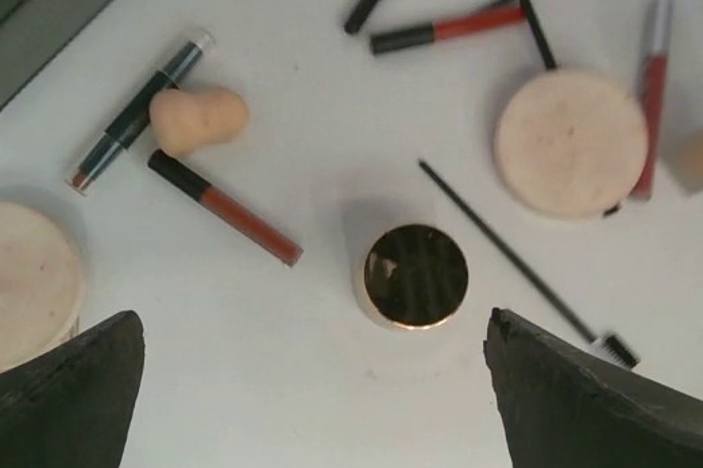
Q: which one's actually smaller, the gold-lidded jar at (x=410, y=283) or the round compact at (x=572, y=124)?
A: the gold-lidded jar
Q: When the gold-lidded jar is moved to the round compact, does it go right or left in the photo?
A: right
Q: Relative to the photo, should the gold-lidded jar be pushed down or up so it arrives at the round compact?
A: up
